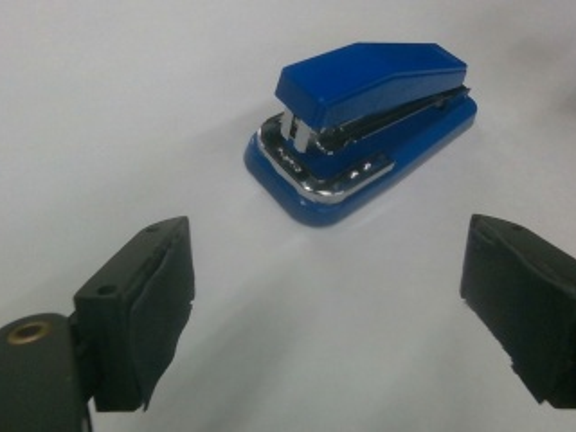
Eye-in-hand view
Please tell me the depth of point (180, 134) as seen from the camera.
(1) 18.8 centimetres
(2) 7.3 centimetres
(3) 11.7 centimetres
1
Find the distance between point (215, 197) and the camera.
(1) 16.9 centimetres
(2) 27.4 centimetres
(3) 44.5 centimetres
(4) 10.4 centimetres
1
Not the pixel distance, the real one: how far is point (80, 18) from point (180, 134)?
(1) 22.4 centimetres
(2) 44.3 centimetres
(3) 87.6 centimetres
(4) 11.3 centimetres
4
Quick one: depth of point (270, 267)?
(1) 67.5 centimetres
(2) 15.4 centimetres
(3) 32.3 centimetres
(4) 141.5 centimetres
2
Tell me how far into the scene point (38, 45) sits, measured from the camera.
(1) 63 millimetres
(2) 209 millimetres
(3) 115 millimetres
2
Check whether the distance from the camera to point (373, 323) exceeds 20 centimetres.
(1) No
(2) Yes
1
